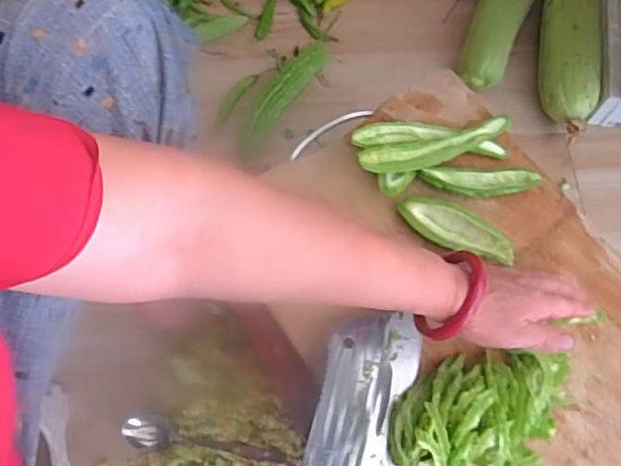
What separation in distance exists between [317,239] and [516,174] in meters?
0.284

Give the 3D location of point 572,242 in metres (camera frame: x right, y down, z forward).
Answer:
(0.242, 0.009, 0.542)

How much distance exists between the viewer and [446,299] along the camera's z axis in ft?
1.371

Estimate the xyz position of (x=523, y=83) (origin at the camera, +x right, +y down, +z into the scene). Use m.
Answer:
(0.318, -0.224, 0.876)

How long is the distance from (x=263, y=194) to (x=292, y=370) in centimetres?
40.4

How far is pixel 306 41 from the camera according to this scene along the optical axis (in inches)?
35.68

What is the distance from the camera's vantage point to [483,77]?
2.740 feet

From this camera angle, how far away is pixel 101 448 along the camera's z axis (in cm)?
69.2

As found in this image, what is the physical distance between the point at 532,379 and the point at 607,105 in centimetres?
50.4

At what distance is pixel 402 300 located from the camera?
1.327 feet

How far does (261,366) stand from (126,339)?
0.581 feet

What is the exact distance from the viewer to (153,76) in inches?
16.09

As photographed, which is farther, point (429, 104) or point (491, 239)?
point (429, 104)

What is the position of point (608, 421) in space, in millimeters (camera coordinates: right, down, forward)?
(249, 158, 489)

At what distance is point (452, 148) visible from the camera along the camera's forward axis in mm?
550

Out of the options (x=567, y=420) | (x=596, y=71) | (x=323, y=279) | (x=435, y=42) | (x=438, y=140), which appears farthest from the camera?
(x=435, y=42)

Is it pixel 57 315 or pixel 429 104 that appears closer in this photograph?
pixel 57 315

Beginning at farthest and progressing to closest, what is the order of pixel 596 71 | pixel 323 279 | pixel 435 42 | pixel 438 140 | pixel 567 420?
pixel 435 42 > pixel 596 71 > pixel 438 140 > pixel 567 420 > pixel 323 279

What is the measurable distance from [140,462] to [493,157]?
20.60 inches

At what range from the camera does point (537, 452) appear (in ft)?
1.557

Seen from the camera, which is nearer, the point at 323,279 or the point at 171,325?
the point at 323,279

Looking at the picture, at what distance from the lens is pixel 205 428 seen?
68.6 centimetres

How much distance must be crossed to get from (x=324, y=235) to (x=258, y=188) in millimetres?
49
